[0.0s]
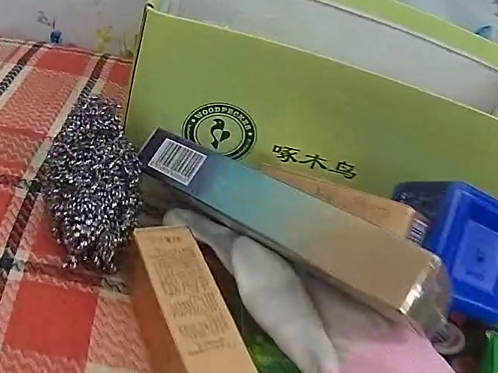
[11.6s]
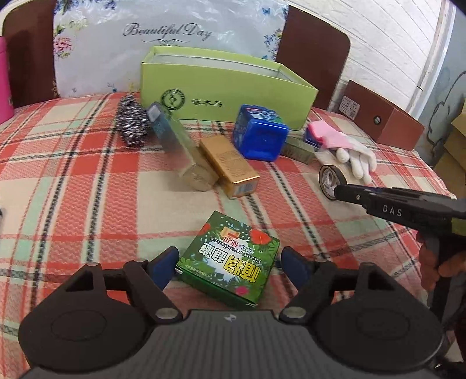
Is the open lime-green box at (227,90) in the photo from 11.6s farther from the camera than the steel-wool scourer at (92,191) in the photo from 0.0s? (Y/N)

Y

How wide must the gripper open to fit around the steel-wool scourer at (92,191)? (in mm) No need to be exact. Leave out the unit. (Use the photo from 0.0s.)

41

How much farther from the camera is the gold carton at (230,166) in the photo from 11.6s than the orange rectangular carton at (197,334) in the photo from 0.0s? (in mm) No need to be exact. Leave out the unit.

31

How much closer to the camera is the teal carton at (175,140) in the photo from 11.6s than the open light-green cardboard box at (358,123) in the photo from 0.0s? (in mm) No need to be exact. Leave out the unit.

51

